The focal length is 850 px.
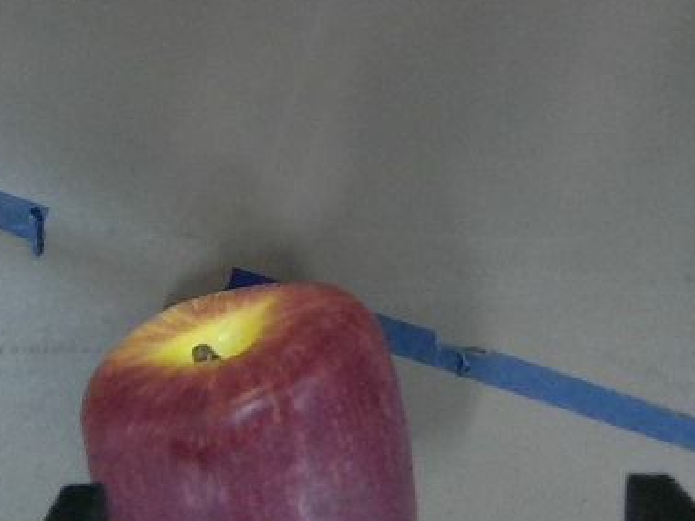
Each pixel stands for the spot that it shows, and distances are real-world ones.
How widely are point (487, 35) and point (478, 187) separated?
1.56 inches

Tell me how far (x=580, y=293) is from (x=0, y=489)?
171mm

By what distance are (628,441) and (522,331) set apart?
0.046m

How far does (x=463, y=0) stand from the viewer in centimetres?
21.3

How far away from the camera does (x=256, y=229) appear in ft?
0.741

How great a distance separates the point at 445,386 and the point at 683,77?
104 millimetres

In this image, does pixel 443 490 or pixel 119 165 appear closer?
pixel 119 165

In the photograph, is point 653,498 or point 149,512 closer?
point 653,498

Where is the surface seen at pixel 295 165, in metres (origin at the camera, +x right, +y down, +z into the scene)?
(-0.014, -0.025, 0.222)

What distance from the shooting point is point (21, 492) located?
24.2 centimetres

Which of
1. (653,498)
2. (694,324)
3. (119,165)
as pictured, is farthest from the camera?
(694,324)

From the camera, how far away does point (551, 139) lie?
225 mm

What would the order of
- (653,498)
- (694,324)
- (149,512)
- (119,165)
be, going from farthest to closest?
(694,324), (119,165), (149,512), (653,498)

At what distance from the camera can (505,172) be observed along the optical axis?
0.742ft

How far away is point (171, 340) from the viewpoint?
201 millimetres

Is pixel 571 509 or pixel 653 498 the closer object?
pixel 653 498

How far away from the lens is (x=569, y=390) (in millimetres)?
245

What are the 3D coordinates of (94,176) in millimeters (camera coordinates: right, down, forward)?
(-66, -22, 218)

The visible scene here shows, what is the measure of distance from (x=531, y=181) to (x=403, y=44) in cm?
5.0

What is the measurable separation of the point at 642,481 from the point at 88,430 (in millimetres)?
113

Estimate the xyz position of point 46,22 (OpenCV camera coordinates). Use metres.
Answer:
(-0.076, -0.060, 0.207)

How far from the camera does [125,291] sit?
0.228m

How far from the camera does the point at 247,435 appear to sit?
17.1 centimetres
